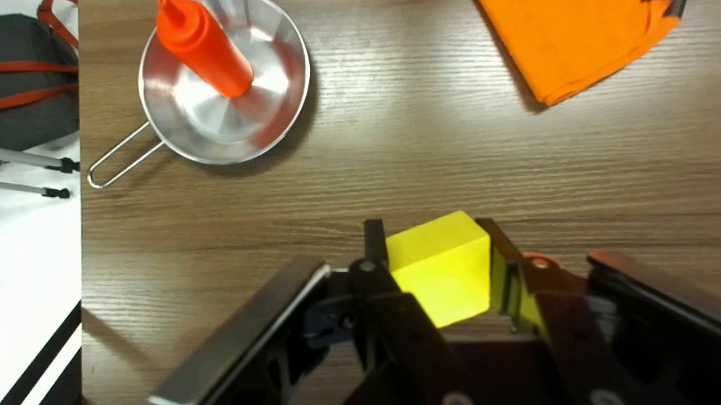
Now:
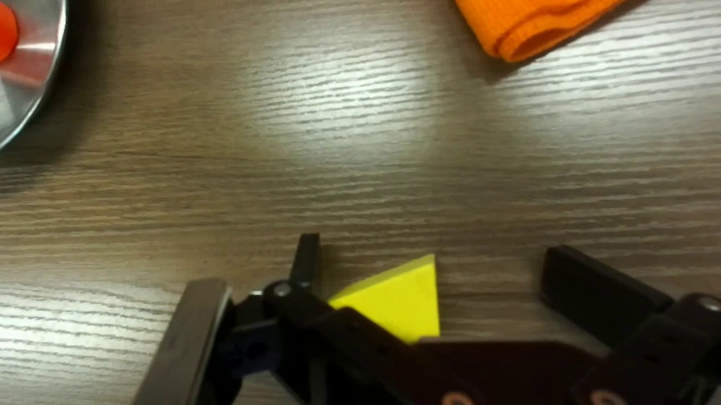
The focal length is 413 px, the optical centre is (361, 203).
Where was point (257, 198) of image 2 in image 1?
[412, 174]
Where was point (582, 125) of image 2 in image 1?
[581, 136]
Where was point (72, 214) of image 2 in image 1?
[297, 184]
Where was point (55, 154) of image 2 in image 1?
[283, 150]
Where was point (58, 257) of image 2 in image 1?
[290, 210]
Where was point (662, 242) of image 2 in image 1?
[616, 191]
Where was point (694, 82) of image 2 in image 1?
[631, 117]
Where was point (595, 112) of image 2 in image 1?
[587, 130]
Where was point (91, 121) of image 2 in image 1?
[306, 131]
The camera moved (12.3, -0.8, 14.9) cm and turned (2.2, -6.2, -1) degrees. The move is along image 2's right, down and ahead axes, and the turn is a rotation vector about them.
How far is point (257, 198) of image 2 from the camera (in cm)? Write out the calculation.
Same point in image 1: (412, 174)
Lens distortion: small
Corrected for the turn = (412, 174) rotated by (-2.2, 6.2, 1) degrees = (458, 191)
Disparity in x = 458 − 257 = 201 px
Pixels from centre = 458 − 361 = 97 px
Depth = (focal length × move right − pixels from centre × move ahead) ÷ disparity = (413 × 12.3 − 97 × 14.9) ÷ 201 = (5079.9 − 1445.3) ÷ 201 = 3634.6 ÷ 201 = 18.1 cm
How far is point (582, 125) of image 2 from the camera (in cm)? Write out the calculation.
Same point in image 1: (581, 136)
Lens distortion: small
Corrected for the turn = (581, 136) rotated by (-2.2, 6.2, 1) degrees = (642, 153)
Disparity in x = 642 − 582 = 60 px
Pixels from centre = 642 − 361 = 281 px
Depth = (focal length × move right − pixels from centre × move ahead) ÷ disparity = (413 × 12.3 − 281 × 14.9) ÷ 60 = (5079.9 − 4186.9) ÷ 60 = 893 ÷ 60 = 14.9 cm
